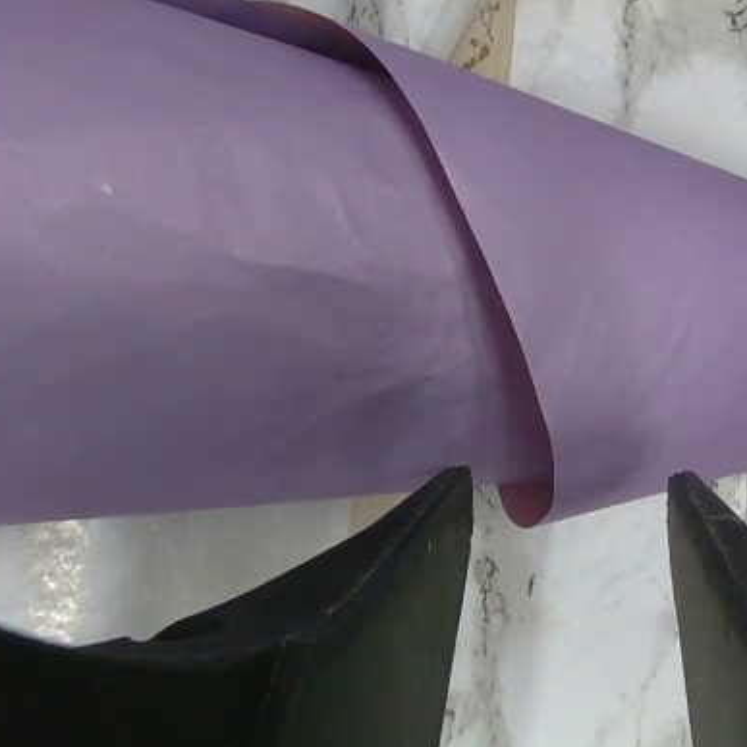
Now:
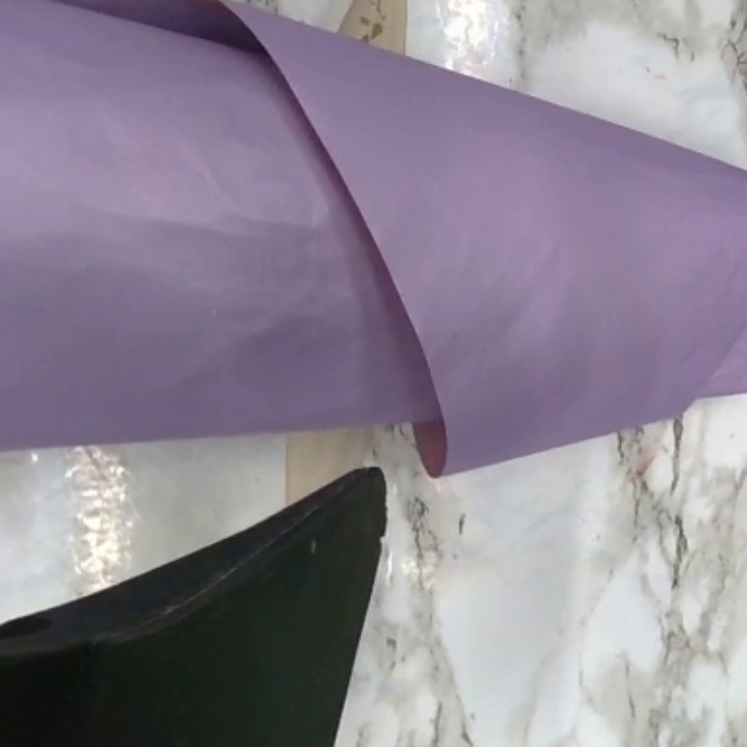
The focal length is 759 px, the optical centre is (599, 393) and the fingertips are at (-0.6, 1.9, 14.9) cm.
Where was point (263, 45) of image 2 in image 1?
[388, 71]
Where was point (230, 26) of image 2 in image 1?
[352, 48]
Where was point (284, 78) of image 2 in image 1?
[411, 107]
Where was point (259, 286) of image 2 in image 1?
[384, 338]
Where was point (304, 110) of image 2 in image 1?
[431, 144]
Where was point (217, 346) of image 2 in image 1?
[330, 405]
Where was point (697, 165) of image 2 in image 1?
out of view
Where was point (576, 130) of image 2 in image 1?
[690, 177]
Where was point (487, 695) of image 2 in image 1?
out of view
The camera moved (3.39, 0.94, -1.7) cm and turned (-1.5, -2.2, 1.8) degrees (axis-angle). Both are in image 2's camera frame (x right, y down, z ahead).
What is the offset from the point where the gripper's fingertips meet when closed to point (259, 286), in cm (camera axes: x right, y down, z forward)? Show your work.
Same point in image 1: (384, 338)
Lens distortion: small
Corrected for the turn = (384, 338) rotated by (1.5, 2.2, -1.8) degrees = (413, 325)
Parallax in x = 413 - 259 = 154 px
Pixels from centre = 413 - 599 = -186 px
Depth = (focal length * move right - pixels from centre * move ahead) / parallax = (759 * 3.39 - (-186) * (-1.7)) / 154 = (2573.01 - 316.2) / 154 = 2256.81 / 154 = 14.7 cm
Right of the camera = (x - centre x) * depth / focal length = (259 - 599) * 14.7 / 759 = -6.6 cm
Down from the camera = (y - centre y) * depth / focal length = (286 - 393) * 14.7 / 759 = -2.1 cm
From the fingertips = (right, down, depth) - fingertips = (-6.6, -2.1, 14.7) - (-0.6, 1.9, 14.9) = (-6.0, -4.0, -0.2) cm
If I closed now, would that point be between the fingertips? no
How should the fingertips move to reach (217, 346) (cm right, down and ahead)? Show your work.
Same point in image 1: (330, 405)
Lens distortion: small
Corrected for the turn = (330, 405) rotated by (1.5, 2.2, -1.8) degrees = (363, 393)
Parallax in x = 363 - 217 = 146 px
Pixels from centre = 363 - 599 = -236 px
Depth = (focal length * move right - pixels from centre * move ahead) / parallax = (759 * 3.39 - (-236) * (-1.7)) / 146 = (2573.01 - 401.2) / 146 = 2171.81 / 146 = 14.9 cm
Right of the camera = (x - centre x) * depth / focal length = (217 - 599) * 14.9 / 759 = -7.5 cm
Down from the camera = (y - centre y) * depth / focal length = (346 - 393) * 14.9 / 759 = -0.9 cm
From the fingertips = (right, down, depth) - fingertips = (-7.5, -0.9, 14.9) - (-0.6, 1.9, 14.9) = (-6.9, -2.8, 0.0) cm
If I closed now, would that point be between the fingertips? no
